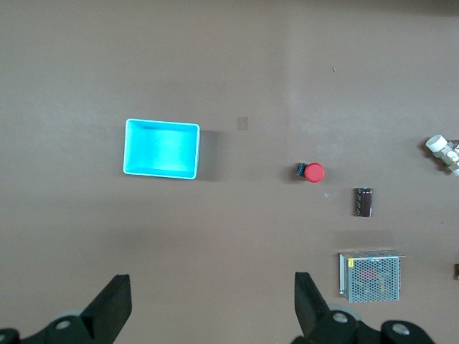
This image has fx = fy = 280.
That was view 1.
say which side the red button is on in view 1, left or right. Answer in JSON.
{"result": "right"}
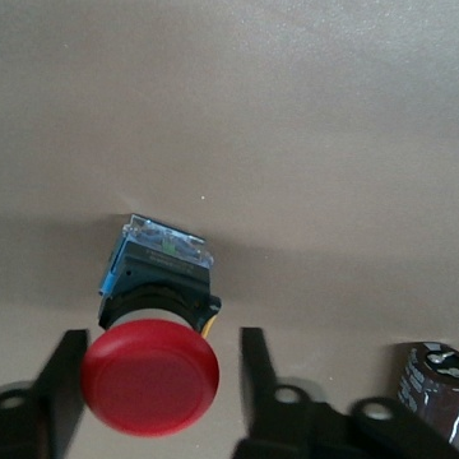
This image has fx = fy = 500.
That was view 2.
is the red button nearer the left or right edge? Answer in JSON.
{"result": "left"}
